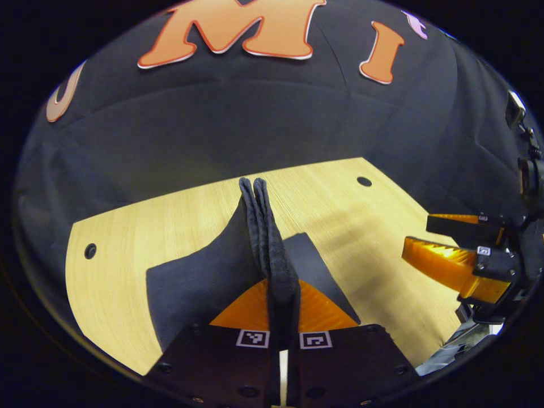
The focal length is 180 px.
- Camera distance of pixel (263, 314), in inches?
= 3.4
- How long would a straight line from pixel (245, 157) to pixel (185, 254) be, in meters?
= 0.251
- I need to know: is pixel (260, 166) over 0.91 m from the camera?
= No.
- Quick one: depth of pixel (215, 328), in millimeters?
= 67
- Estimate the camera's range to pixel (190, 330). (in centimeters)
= 6.2
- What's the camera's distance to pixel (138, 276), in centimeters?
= 22.2
